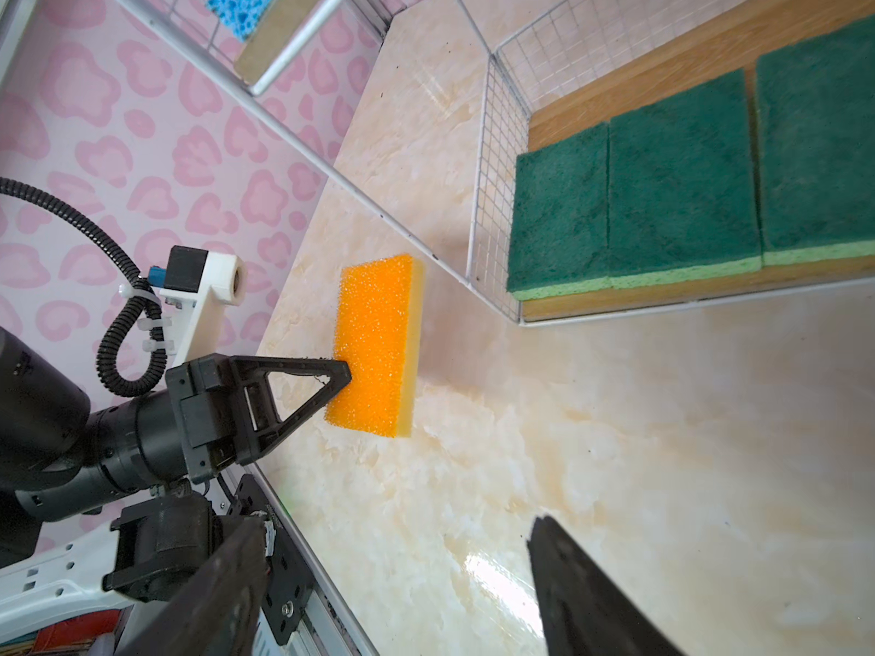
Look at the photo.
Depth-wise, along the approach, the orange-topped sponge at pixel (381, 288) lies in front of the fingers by 0.18 meters.
